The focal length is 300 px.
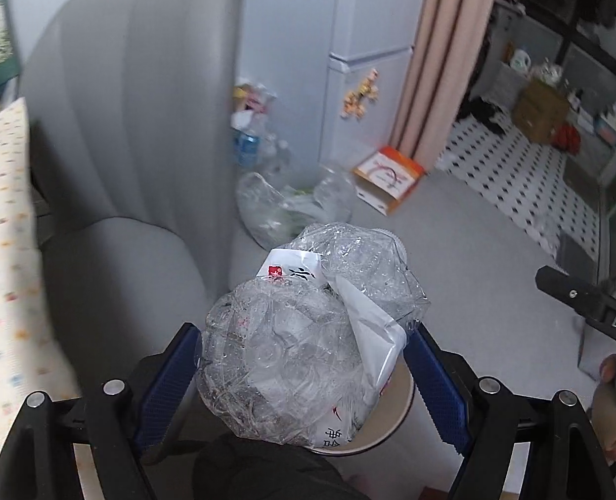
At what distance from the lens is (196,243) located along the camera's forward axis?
0.432 m

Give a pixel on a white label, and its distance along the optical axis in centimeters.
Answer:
[375, 334], 9.8 centimeters

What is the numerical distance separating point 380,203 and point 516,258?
66.6 cm

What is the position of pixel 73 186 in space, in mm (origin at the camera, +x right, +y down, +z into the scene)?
(-447, -121, 445)

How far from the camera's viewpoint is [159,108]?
339 millimetres

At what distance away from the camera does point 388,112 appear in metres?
1.073

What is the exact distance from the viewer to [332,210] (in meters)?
0.898

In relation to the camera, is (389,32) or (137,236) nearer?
(137,236)

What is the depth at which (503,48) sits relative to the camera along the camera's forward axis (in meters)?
1.642

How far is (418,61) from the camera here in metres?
0.920

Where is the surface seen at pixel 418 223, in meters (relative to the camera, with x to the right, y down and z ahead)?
(0.440, -0.104, 1.154)

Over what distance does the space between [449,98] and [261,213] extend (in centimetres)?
80.5

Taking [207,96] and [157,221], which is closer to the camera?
[207,96]

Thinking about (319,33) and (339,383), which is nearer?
(339,383)

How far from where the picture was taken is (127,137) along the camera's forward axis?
1.332 ft

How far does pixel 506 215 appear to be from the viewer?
124.1 centimetres

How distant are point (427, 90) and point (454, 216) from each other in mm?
540
